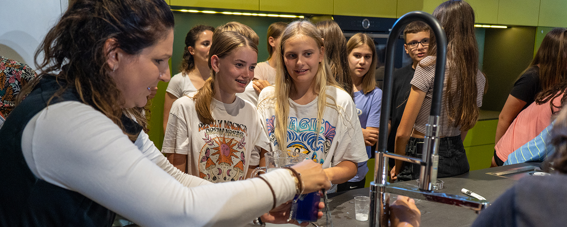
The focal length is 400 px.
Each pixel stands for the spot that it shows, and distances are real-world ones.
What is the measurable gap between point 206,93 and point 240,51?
213 mm

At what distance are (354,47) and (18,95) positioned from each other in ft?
6.71

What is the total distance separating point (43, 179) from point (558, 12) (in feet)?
16.6

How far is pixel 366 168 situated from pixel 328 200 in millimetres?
841

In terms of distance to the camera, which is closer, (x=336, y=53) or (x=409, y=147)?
(x=409, y=147)

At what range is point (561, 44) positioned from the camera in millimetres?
2421

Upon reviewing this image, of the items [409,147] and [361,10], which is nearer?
[409,147]

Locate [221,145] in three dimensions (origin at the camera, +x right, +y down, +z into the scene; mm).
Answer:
(-234, 122, 1500)

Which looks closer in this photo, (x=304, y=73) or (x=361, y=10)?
(x=304, y=73)

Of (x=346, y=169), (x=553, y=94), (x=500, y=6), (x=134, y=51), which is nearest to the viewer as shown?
(x=134, y=51)

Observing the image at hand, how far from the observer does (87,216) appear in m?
0.71

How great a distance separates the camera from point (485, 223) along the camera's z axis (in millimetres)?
527

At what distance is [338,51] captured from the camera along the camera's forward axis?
7.30 feet

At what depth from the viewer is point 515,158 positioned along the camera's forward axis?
1828 millimetres

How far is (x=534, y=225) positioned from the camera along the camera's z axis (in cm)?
48

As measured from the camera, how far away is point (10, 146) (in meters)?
0.67

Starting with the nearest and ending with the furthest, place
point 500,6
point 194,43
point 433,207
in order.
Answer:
point 433,207 → point 194,43 → point 500,6

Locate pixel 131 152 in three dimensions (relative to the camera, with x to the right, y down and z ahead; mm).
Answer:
(-244, 63, 639)

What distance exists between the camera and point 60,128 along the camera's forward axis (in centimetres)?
62

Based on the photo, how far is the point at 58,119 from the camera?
0.63 metres

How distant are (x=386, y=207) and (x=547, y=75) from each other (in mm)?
2235

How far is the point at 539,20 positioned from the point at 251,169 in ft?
13.1

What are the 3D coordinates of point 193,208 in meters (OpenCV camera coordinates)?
(-0.15, 0.15, 0.64)
